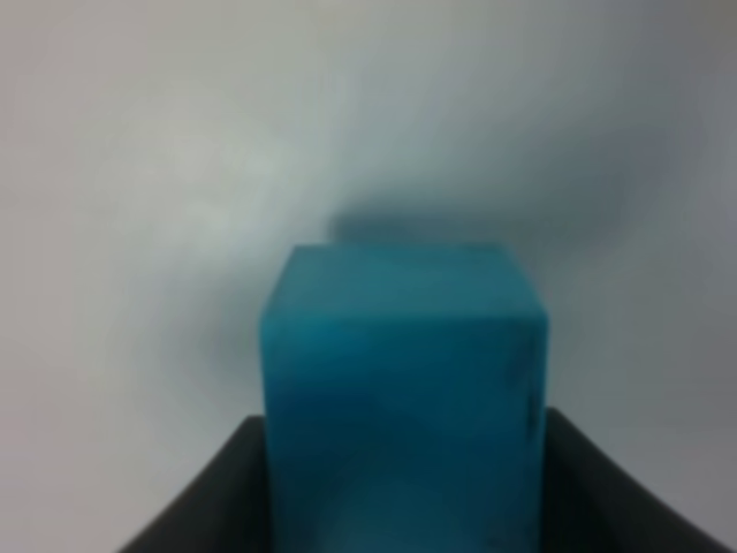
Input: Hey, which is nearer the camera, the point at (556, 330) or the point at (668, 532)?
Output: The point at (668, 532)
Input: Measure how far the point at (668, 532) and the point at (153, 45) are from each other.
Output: 0.121 m
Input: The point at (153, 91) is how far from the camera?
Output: 0.135 m
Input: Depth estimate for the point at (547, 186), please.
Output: 0.145 m
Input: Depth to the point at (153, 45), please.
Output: 0.136 m
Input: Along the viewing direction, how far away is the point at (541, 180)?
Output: 0.145 m
